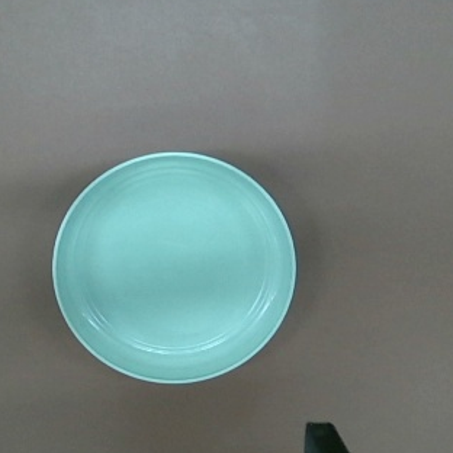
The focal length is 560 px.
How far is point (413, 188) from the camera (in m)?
0.472
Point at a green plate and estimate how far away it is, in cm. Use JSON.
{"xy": [173, 260], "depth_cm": 47.9}
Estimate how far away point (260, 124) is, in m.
0.459
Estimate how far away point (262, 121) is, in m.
0.458
